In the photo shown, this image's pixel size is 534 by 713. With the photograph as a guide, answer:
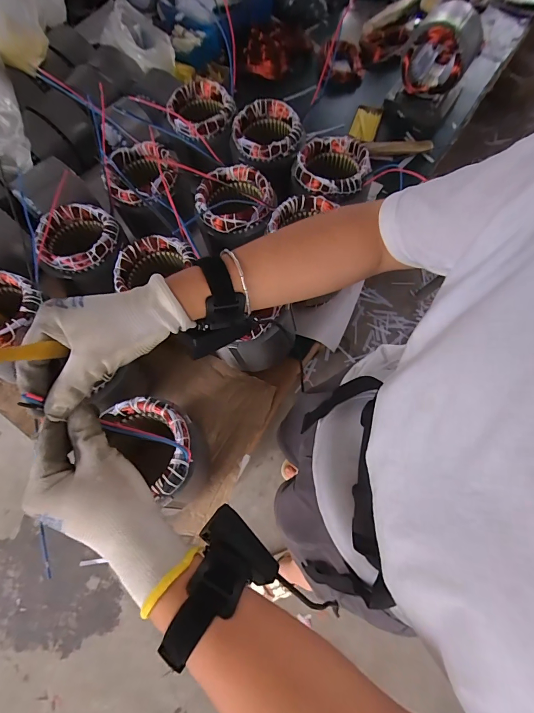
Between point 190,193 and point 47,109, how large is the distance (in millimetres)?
413

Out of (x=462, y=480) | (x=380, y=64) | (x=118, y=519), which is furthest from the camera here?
(x=380, y=64)

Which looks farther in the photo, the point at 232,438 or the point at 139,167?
the point at 139,167

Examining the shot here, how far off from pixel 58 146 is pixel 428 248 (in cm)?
91.5

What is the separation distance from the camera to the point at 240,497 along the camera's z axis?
125.0cm

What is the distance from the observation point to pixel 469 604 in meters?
0.182

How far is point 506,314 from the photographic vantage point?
0.206 metres

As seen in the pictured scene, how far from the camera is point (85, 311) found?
10.59 inches

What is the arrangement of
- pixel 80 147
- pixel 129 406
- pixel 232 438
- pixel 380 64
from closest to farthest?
pixel 129 406
pixel 232 438
pixel 80 147
pixel 380 64

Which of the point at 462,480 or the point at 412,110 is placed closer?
the point at 462,480

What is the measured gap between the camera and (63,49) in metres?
0.851

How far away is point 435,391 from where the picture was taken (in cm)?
23.8

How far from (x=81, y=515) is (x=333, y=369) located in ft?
4.198

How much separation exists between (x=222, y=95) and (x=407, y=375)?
2.557 feet

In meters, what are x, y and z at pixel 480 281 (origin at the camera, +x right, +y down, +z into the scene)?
(0.157, -0.055, 0.252)

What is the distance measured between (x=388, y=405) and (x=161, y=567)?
0.669 ft

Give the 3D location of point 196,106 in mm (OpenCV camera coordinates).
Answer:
(-159, -566, 776)

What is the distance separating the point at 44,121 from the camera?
77.4 cm

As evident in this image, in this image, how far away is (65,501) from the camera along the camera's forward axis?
0.258m

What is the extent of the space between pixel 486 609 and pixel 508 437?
3.32 inches

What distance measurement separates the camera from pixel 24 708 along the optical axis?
1109mm

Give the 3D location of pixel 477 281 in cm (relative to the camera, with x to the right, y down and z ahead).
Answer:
(15.6, -5.6, 25.4)

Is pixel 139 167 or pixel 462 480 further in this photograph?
pixel 139 167
